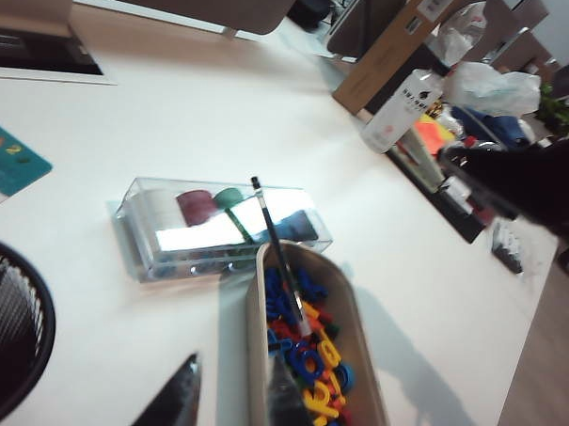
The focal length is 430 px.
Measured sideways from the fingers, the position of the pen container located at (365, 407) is 7.9 cm to the right.
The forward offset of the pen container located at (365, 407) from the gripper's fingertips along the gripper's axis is 15.6 cm.
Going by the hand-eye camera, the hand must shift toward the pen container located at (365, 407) down.
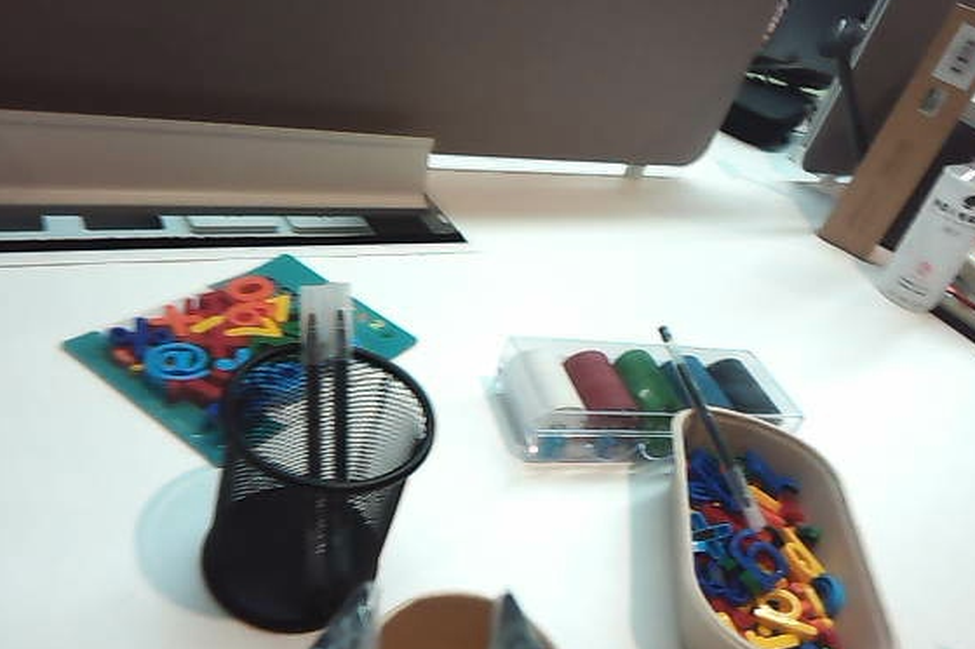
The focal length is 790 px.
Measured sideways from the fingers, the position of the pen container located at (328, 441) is 7.7 cm to the left.
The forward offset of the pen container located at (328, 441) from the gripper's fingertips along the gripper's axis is 22.2 cm.
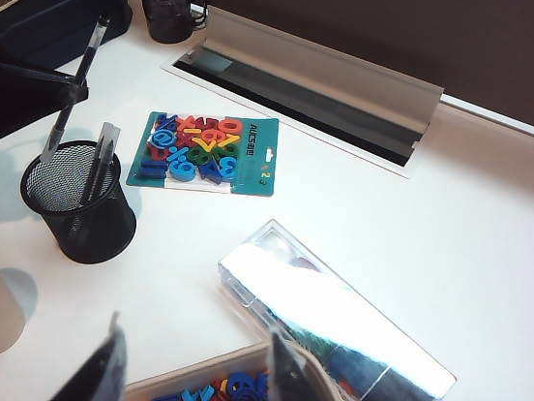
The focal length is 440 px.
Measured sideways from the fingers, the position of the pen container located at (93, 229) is 13.4 cm to the left.
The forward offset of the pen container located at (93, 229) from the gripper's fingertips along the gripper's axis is 26.6 cm.
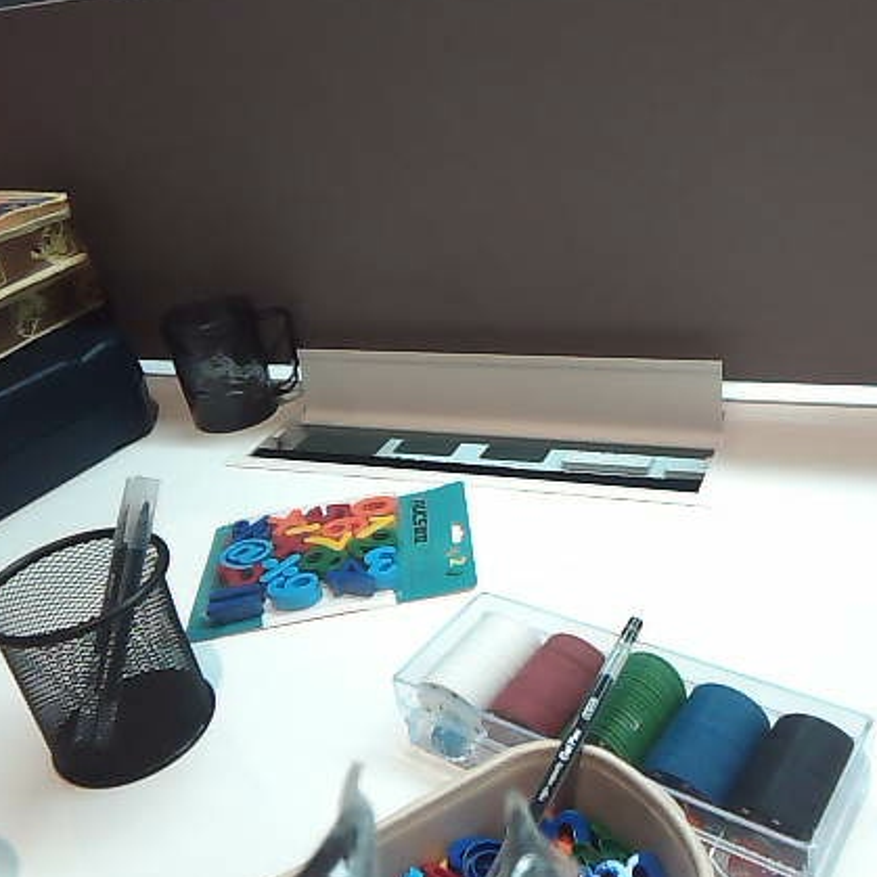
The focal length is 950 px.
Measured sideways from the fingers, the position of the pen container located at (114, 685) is 19.0 cm to the left.
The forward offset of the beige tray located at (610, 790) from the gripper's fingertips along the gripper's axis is 19.4 cm.
